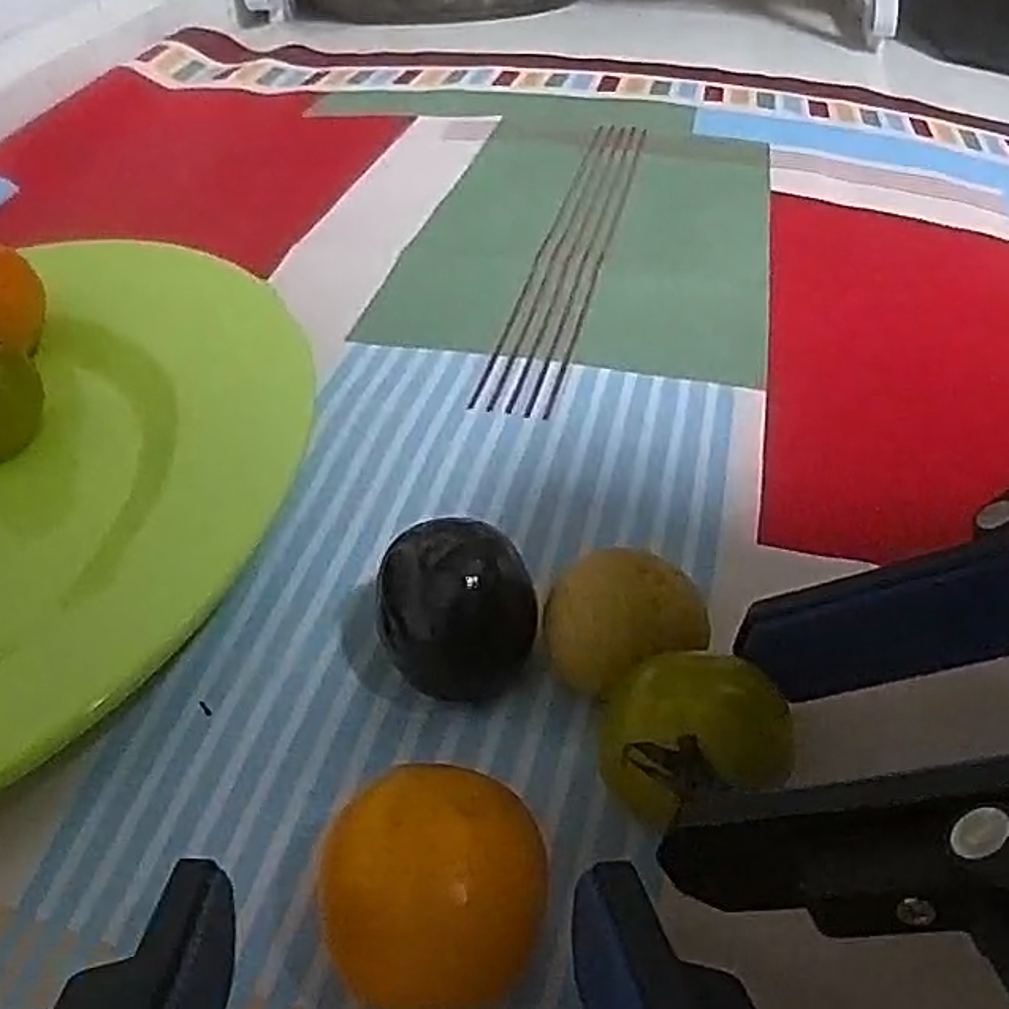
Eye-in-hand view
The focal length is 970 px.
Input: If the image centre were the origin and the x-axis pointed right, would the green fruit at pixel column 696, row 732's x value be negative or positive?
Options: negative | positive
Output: positive
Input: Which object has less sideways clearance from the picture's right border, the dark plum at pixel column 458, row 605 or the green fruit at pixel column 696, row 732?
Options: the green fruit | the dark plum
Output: the green fruit
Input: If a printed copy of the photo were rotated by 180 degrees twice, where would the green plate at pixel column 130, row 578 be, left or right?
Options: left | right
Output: left
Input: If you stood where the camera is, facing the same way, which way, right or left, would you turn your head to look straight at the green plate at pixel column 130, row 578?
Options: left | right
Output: left
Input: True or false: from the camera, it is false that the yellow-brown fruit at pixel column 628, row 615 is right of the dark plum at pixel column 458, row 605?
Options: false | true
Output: false
